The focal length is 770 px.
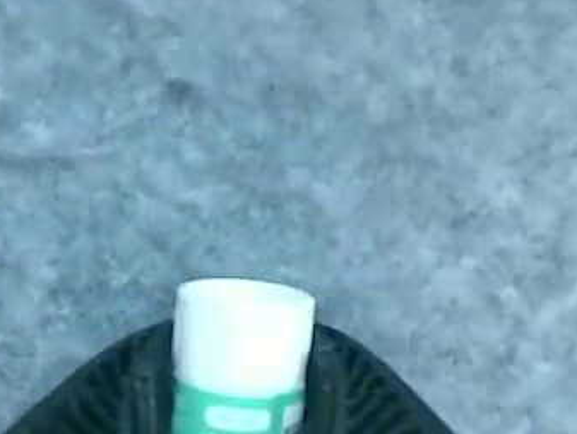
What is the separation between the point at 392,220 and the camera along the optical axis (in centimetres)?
12.1

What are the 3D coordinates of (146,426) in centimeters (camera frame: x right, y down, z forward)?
(-1.9, 2.8, 10.4)

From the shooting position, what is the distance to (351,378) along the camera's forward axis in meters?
0.108

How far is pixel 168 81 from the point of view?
4.68 inches

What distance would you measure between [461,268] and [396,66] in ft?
0.109

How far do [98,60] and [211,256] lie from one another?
0.115 feet

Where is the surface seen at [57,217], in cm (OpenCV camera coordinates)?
(-3.6, 0.0, 12.0)

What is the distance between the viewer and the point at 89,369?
0.350 feet

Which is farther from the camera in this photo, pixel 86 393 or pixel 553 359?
pixel 553 359

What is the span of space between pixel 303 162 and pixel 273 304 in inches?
0.97

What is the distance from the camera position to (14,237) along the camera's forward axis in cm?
12.0

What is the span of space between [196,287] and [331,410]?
2.7 centimetres

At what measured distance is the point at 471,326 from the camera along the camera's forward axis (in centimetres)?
12.2

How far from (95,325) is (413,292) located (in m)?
0.050

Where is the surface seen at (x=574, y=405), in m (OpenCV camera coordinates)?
(0.045, 0.030, 0.124)

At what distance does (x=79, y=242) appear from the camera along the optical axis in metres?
0.121

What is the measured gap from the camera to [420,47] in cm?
11.9

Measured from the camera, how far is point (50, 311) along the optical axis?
12.1 centimetres
